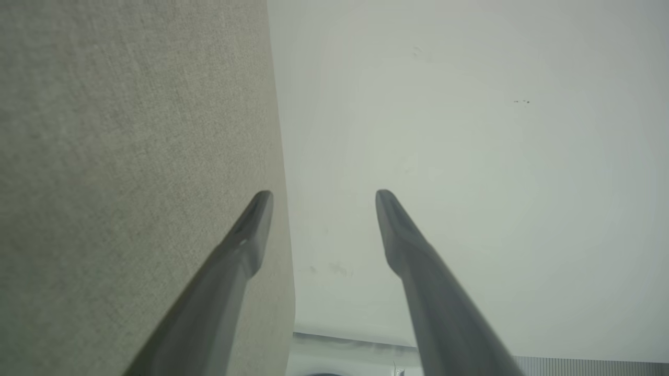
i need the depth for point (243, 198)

0.258 m

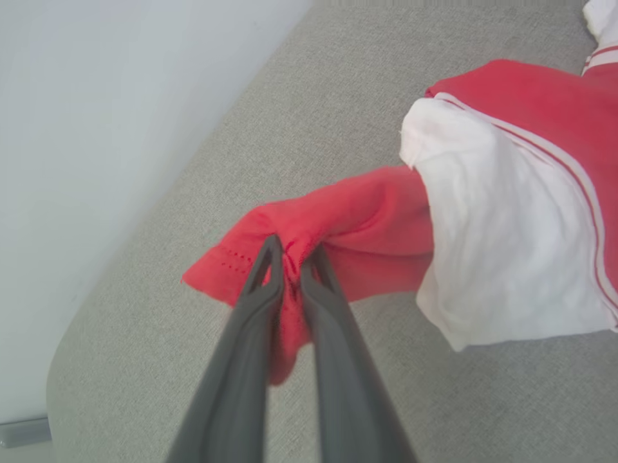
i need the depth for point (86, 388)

0.376 m

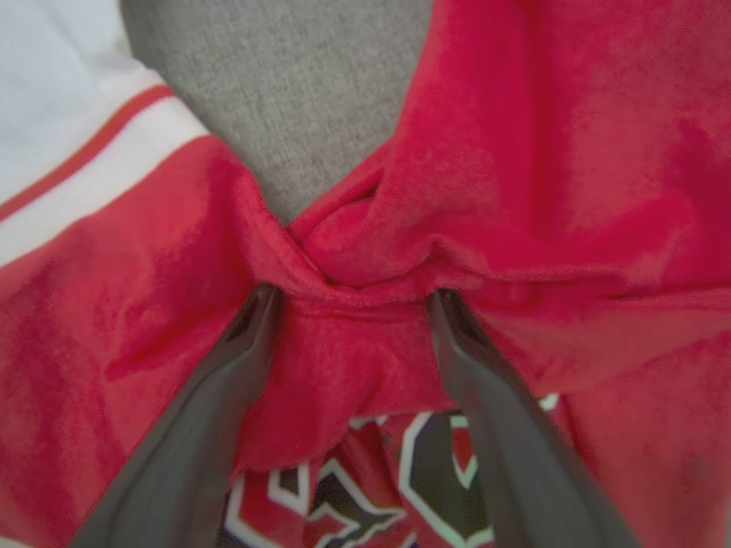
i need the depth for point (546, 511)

0.057 m

